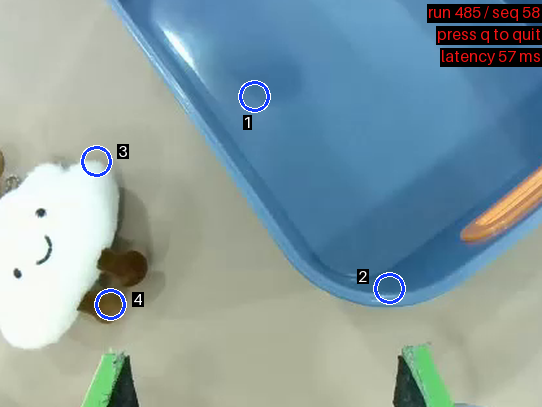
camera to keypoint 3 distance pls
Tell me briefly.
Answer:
Depth: 0.235 m.
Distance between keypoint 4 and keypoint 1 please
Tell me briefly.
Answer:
The distance is about 0.133 m.
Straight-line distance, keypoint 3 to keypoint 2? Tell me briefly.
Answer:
0.162 m
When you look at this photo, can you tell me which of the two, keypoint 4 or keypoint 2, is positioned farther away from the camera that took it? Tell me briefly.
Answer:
I think keypoint 4.
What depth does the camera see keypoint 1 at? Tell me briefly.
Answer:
I'd say 0.250 m.
